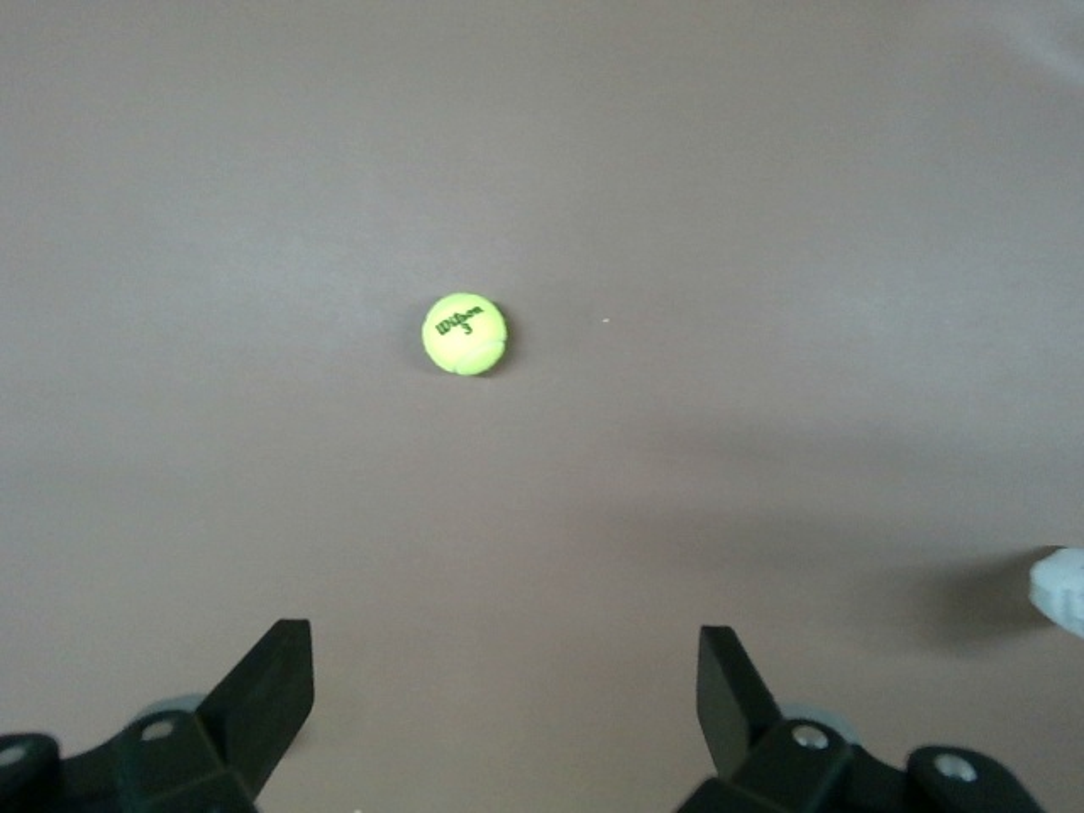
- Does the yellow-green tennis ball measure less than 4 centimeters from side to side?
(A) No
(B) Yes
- A
